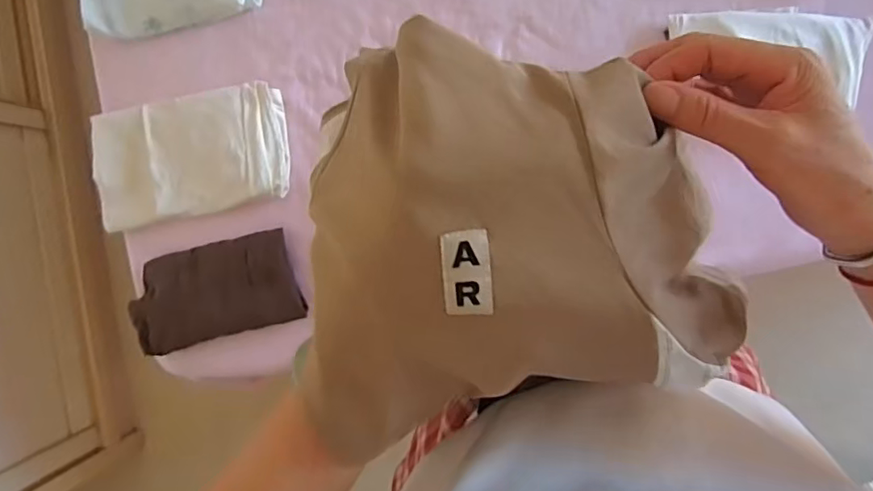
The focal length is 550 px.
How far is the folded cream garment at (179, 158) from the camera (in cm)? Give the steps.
Opposite edges: (92, 176), (287, 135)
True size ≈ 31.4 cm
Size in the image = sqrt((287 - 92)^2 + (176 - 135)^2) = 199 px
Distance = focal length * true size / size in the image = 550 * 31.4 / 199 = 86.8 cm
